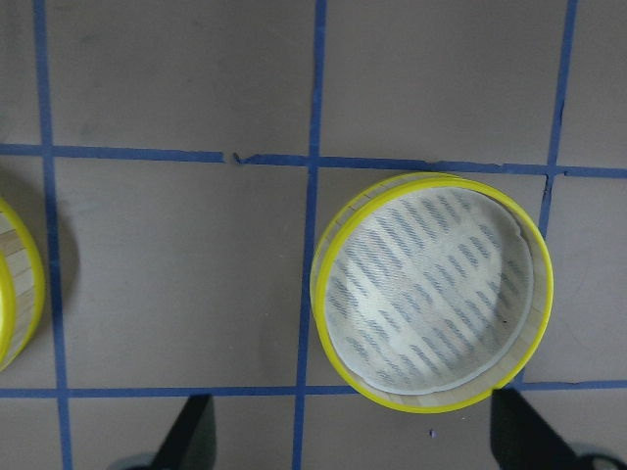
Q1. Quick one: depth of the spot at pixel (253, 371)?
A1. 46.9 cm.

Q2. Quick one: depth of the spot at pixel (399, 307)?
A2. 45.6 cm.

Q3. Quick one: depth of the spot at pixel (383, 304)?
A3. 44.9 cm.

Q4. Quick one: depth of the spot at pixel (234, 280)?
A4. 44.7 cm.

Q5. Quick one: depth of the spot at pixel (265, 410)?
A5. 47.9 cm.

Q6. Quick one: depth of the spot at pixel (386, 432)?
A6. 50.0 cm.

